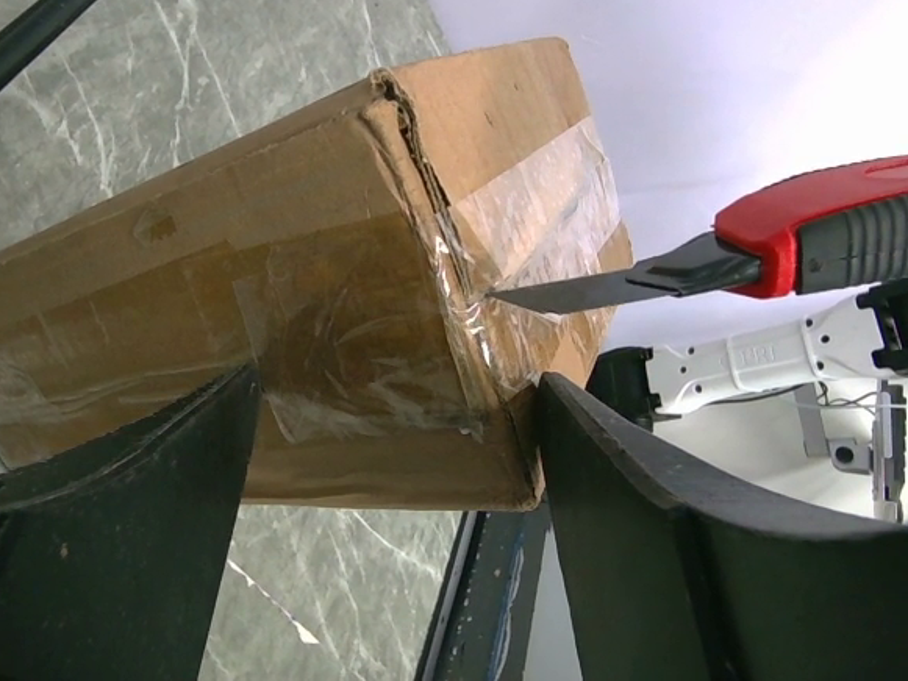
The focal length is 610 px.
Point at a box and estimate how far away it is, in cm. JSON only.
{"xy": [332, 250], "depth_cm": 12.3}
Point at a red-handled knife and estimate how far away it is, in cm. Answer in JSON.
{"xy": [832, 228], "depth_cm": 10.8}
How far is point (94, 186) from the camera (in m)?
0.30
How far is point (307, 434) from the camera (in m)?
0.15
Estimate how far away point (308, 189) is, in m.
0.12
